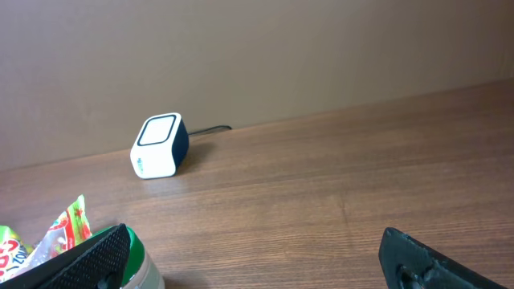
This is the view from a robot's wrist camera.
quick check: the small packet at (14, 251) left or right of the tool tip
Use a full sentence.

Horizontally, the small packet at (14, 251) is offset from the gripper to the left.

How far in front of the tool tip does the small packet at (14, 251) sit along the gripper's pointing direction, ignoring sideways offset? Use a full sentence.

Looking down the gripper's axis, the fingertips are behind the small packet at (14, 251) by 167 millimeters.

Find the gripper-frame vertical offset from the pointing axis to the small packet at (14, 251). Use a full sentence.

On the wrist cam picture, the small packet at (14, 251) is away from where the fingers aim, vertically, by 189 millimeters down.

